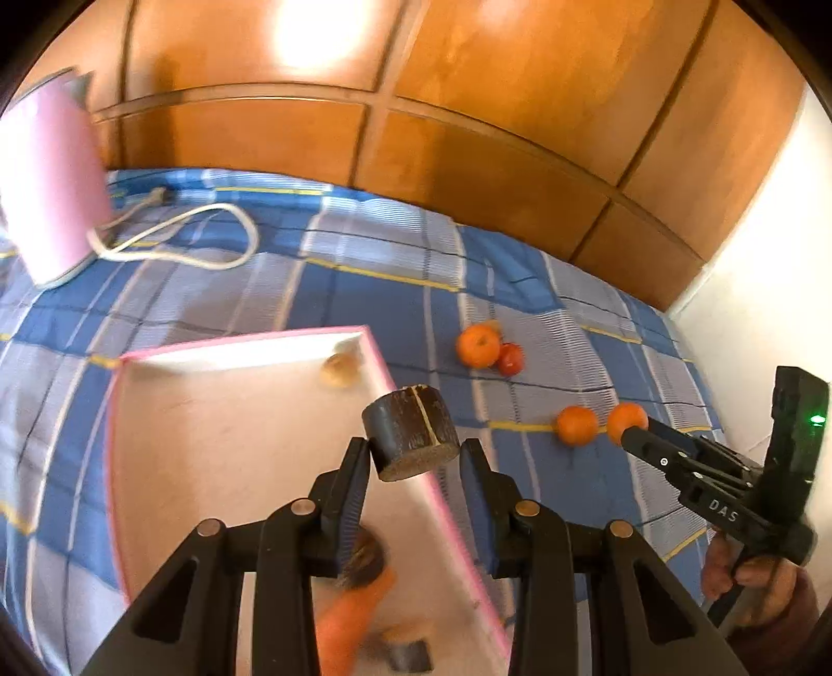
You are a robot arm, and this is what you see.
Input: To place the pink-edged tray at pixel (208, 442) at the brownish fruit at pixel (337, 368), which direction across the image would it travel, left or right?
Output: right
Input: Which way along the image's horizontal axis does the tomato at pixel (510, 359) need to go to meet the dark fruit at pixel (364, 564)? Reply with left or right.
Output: left
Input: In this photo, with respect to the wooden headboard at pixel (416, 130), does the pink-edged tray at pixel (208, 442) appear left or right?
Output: left
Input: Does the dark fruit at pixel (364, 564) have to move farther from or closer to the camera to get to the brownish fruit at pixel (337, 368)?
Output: farther
